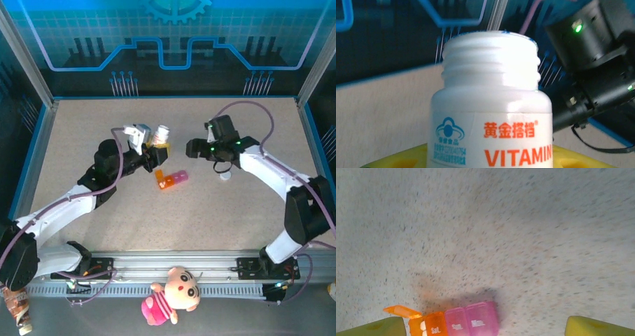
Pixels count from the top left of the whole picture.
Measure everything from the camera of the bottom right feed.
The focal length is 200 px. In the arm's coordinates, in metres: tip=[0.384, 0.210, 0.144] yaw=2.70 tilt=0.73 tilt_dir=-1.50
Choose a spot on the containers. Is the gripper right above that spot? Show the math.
Containers: at (452, 328)
Going straight down, the gripper lands at: (534, 302)
Offset right in the image ≈ -0.088 m
Offset up in the image ≈ -0.028 m
Image right, in the arm's axes = (cos(yaw), sin(yaw)) = (cos(2.70), sin(2.70)) = (-0.904, 0.427)
Image up, in the arm's axes = (-sin(yaw), cos(yaw)) = (-0.427, -0.904)
Move = offset right × image right + offset up × image up = -0.088 × (-0.904, 0.427) + (-0.028) × (-0.427, -0.904) = (0.092, -0.012) m
Goal = tip + move = (0.384, 0.210) + (0.092, -0.012) = (0.476, 0.198) m
Distance to move = √(0.092² + (-0.012)²) = 0.093 m
Lined up (within 0.02 m)? 0.093 ≥ 0.02, so no
